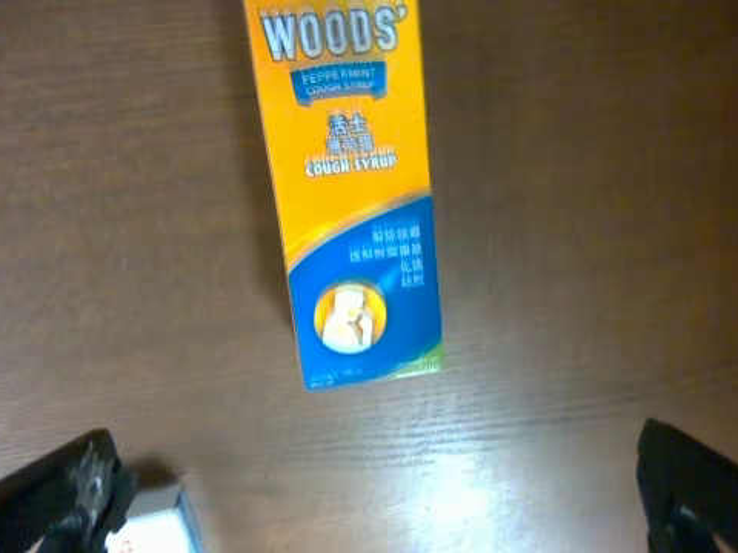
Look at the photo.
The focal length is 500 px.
Comparing point (295, 254) with point (434, 198), the object at greater depth is point (434, 198).
Seen from the camera, point (697, 420) lies at a depth of 28.1cm.
From the lens, point (443, 433) is about 25.7cm away.
Point (200, 404) sits 23.2cm from the camera.
Point (191, 198) is at a depth of 20.8cm.
